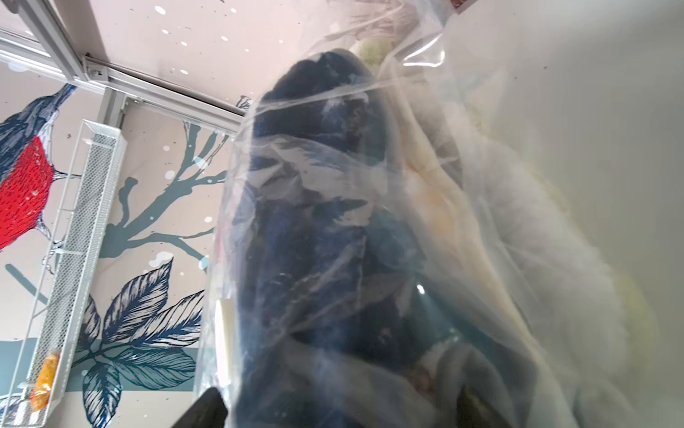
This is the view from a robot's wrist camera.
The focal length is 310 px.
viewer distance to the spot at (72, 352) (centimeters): 51.7
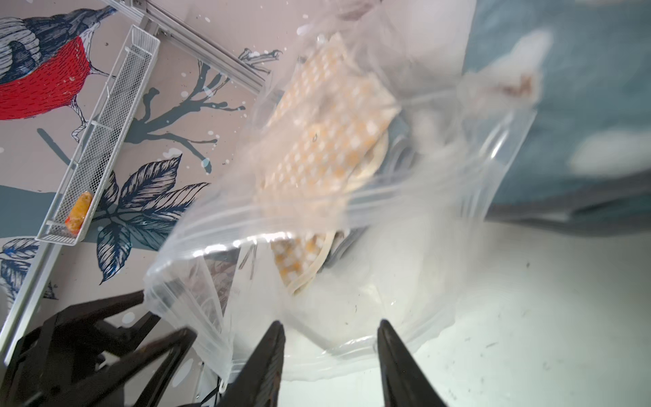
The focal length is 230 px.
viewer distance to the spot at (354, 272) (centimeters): 31.4
